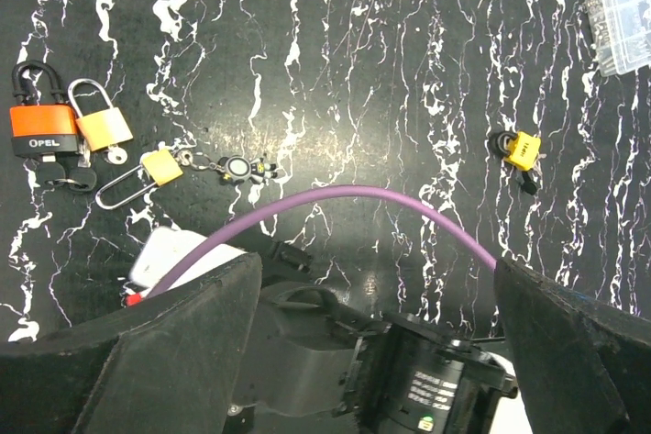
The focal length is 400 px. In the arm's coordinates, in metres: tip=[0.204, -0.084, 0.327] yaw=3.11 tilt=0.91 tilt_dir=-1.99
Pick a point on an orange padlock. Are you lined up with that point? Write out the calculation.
Orange padlock: pixel (41, 132)
Where the gripper would land if lowered straight down: (254, 218)
Error right in the image ≈ -0.179 m
Error up in the image ≈ 0.078 m
Image right, in the arm's axes = (cos(yaw), sin(yaw)) = (cos(3.11), sin(3.11)) = (-1.000, 0.032)
Image up, in the arm's axes = (-sin(yaw), cos(yaw)) = (-0.032, -1.000)
Move = error right × image right + error up × image up = -0.179 × (-1.000, 0.032) + 0.078 × (-0.032, -1.000) = (0.177, -0.084) m
New position = tip + move = (0.204, -0.084) + (0.177, -0.084) = (0.381, -0.168) m
Distance to move = √(0.177² + (-0.084)²) = 0.196 m
Lined up (within 0.02 m)? 0.196 ≥ 0.02, so no
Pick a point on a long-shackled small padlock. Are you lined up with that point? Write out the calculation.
Long-shackled small padlock: pixel (160, 166)
Where the gripper would land if lowered straight down: (254, 218)
Error right in the image ≈ -0.089 m
Error up in the image ≈ 0.053 m
Image right, in the arm's axes = (cos(yaw), sin(yaw)) = (cos(3.11), sin(3.11)) = (-1.000, 0.032)
Image up, in the arm's axes = (-sin(yaw), cos(yaw)) = (-0.032, -1.000)
Move = error right × image right + error up × image up = -0.089 × (-1.000, 0.032) + 0.053 × (-0.032, -1.000) = (0.087, -0.056) m
New position = tip + move = (0.204, -0.084) + (0.087, -0.056) = (0.291, -0.140) m
Distance to move = √(0.087² + (-0.056)²) = 0.103 m
Lined up (within 0.02 m)? 0.103 ≥ 0.02, so no
